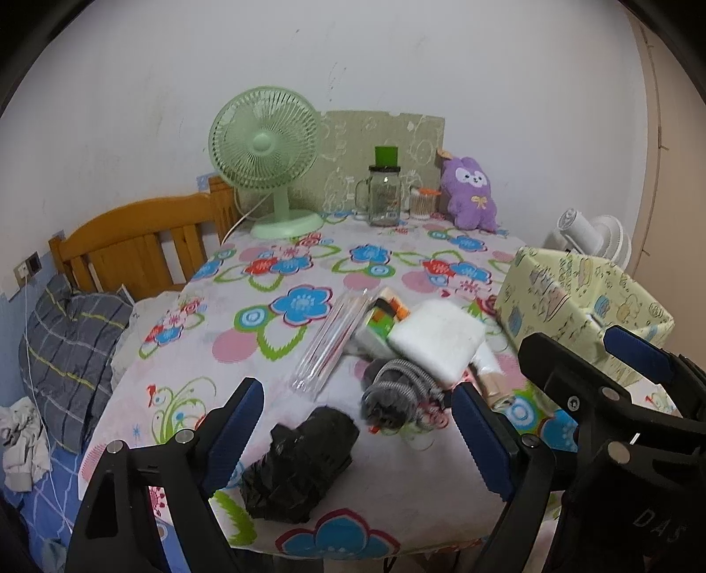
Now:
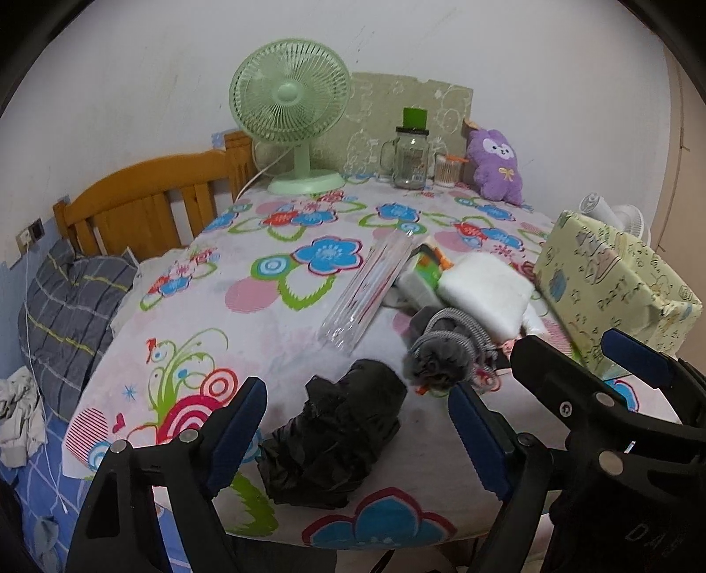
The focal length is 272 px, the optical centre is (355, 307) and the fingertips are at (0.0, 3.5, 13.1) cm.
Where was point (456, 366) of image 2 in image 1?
[398, 412]
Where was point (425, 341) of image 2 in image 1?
[372, 391]
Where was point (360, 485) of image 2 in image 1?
[316, 505]
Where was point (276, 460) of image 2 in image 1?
[252, 486]
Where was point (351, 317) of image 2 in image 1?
[311, 370]
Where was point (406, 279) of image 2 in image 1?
[360, 334]
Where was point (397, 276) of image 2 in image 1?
[353, 332]
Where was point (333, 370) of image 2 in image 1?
[300, 414]
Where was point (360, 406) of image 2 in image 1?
[313, 446]
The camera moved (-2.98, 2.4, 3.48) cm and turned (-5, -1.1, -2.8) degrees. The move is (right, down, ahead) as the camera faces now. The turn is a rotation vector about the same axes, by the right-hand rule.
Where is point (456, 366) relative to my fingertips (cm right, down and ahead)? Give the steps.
In image 1: (398, 412)
Lens distortion: too large to triangulate
Depth ≈ 15.1 cm
Right of the camera ≈ 6.0 cm
Down from the camera ≈ 3.5 cm
Offset = (right, down, depth) - fingertips = (6.0, 3.5, 15.1) - (0.0, 3.5, 13.1) = (6.0, 0.0, 2.0) cm
If I closed now, would that point be between the fingertips? no
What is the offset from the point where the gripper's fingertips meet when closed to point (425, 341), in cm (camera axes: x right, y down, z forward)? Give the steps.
In image 1: (372, 391)
Lens distortion: small
Corrected for the turn = (372, 391) rotated by (5, 1.1, 2.8) degrees = (373, 367)
Shift in x = 373 - 425 = -52 px
Pixels from centre = 373 - 355 = 18 px
Depth = (focal length × move right - pixels from centre × move ahead) / shift = (272 × (-2.98) - 18 × 3.48) / (-52) = (-810.56 - 62.64) / (-52) = -873.2 / (-52) = 16.8 cm
Right of the camera = (x - centre x) × depth / focal length = (425 - 355) × 16.8 / 272 = 4.3 cm
Down from the camera = (y - centre y) × depth / focal length = (341 - 307) × 16.8 / 272 = 2.1 cm
Offset = (right, down, depth) - fingertips = (4.3, 2.1, 16.8) - (0.0, 3.5, 13.1) = (4.3, -1.4, 3.7) cm
If I closed now, would that point be between the fingertips? no
